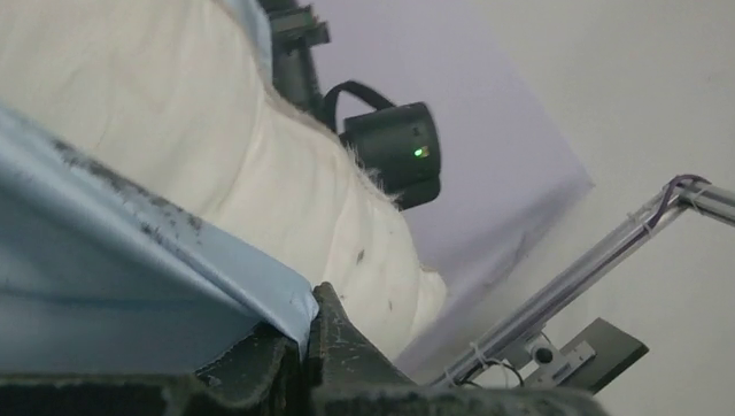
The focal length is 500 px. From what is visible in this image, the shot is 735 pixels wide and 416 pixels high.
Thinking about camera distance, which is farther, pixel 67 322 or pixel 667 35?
pixel 667 35

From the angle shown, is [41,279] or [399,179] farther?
[399,179]

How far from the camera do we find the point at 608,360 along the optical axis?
65.2 centimetres

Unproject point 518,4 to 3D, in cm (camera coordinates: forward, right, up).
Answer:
(70.2, 20.5, 27.8)

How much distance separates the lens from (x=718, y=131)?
82.4 centimetres

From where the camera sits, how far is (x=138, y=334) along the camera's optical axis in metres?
0.121

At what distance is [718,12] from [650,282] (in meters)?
0.427

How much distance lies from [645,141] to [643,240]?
18.8cm

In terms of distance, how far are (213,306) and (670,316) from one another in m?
0.986

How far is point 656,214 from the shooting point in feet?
2.269

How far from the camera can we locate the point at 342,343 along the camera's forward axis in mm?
92

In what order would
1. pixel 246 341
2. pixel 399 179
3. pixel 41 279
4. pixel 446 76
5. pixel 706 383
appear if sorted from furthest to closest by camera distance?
pixel 706 383, pixel 446 76, pixel 399 179, pixel 41 279, pixel 246 341

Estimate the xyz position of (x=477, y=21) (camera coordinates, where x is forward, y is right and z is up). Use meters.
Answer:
(0.692, 0.148, 0.253)

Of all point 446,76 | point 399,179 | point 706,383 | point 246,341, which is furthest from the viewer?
point 706,383

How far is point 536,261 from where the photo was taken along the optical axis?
81.6 centimetres

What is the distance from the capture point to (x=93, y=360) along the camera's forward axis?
12.2 cm

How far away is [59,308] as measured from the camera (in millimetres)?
119

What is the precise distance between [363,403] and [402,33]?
0.686m

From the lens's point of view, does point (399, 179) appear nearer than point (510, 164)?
Yes

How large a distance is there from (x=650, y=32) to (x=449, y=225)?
0.402 metres

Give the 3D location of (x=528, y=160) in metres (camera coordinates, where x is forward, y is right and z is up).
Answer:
(0.763, 0.241, 0.071)

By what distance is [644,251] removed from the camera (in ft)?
2.789

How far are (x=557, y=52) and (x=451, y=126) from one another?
18.5 cm
